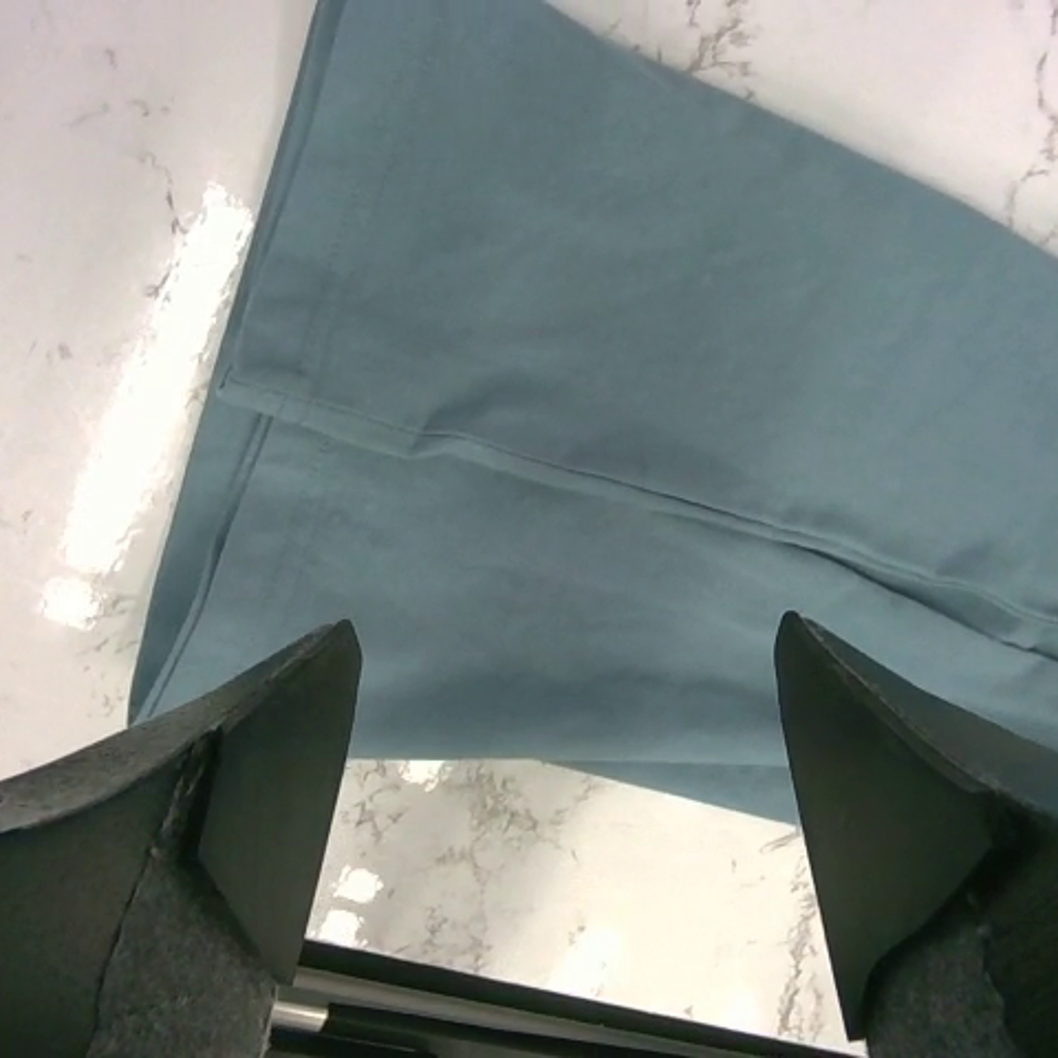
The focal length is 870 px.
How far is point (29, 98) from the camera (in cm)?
21.6
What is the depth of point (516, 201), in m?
0.25
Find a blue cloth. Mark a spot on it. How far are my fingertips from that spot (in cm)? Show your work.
Where the fingertips would meet: at (562, 640), depth ~ 14.9 cm
Blue cloth: at (611, 373), depth ~ 27.8 cm
Ahead = object depth - fingertip depth = 27.8 - 14.9 = 12.9 cm
Right of the fingertips ~ 1.4 cm
Down from the fingertips ~ -6.9 cm
Distance = sqrt(ahead**2 + right**2 + down**2) = sqrt(12.9**2 + 1.4**2 + (-6.9)**2) = 14.7 cm
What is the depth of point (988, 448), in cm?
32.3
